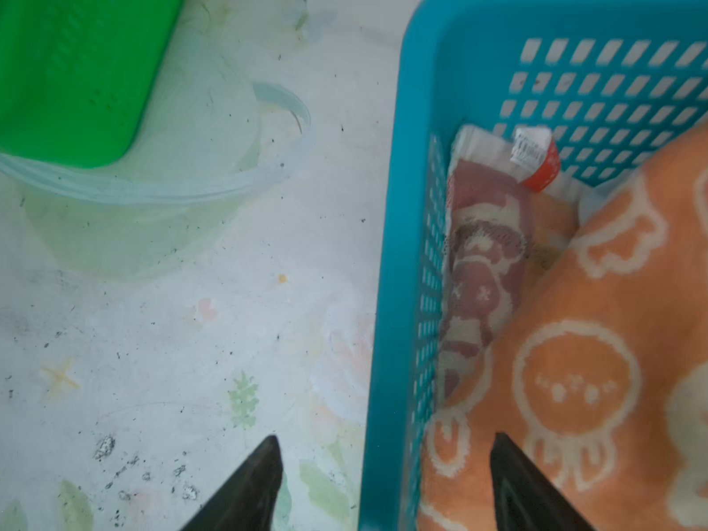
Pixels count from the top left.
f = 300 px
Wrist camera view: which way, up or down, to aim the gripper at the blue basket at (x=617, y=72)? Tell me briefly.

The answer is up.

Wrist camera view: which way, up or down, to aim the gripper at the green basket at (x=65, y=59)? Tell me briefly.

The answer is up.

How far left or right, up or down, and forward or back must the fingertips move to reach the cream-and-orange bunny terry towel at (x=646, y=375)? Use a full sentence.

The fingertips need to go 101 mm to the right, 6 mm up and 24 mm forward.

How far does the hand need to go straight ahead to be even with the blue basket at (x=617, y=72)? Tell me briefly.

The blue basket at (x=617, y=72): 93 mm.

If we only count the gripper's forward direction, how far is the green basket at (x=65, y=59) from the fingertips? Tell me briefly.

The green basket at (x=65, y=59) is 134 mm ahead.

